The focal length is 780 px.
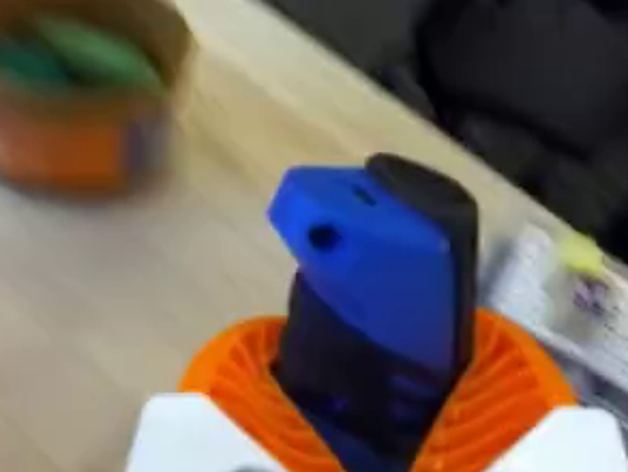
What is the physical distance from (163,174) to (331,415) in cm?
39.8

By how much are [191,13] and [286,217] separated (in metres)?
0.546

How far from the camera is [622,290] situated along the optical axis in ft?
1.743

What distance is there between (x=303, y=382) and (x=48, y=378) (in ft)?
0.953

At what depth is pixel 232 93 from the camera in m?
0.619

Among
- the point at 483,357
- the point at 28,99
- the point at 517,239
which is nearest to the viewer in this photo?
the point at 483,357

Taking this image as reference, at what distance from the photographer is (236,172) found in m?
0.563

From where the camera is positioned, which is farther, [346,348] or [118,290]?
[118,290]

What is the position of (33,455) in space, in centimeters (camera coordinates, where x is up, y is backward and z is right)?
(-10.9, -38.9, -13.8)

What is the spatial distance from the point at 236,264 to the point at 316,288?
1.141 ft

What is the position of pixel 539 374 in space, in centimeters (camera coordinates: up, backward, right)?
(-2.6, -14.7, 4.3)

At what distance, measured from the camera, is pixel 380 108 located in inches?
26.06

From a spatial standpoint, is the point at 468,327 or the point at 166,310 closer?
the point at 468,327

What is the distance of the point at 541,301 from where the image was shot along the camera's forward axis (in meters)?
0.513

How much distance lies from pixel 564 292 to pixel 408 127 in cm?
21.8

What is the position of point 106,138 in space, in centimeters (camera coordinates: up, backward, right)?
(5.8, -47.7, -12.3)

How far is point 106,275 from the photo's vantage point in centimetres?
47.3

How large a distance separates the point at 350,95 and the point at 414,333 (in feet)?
1.701

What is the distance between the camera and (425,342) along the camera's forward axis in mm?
161

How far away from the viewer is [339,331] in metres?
0.163

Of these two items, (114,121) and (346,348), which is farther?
(114,121)

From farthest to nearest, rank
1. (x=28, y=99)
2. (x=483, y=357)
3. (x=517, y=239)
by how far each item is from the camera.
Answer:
(x=517, y=239), (x=28, y=99), (x=483, y=357)

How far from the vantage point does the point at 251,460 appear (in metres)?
0.125
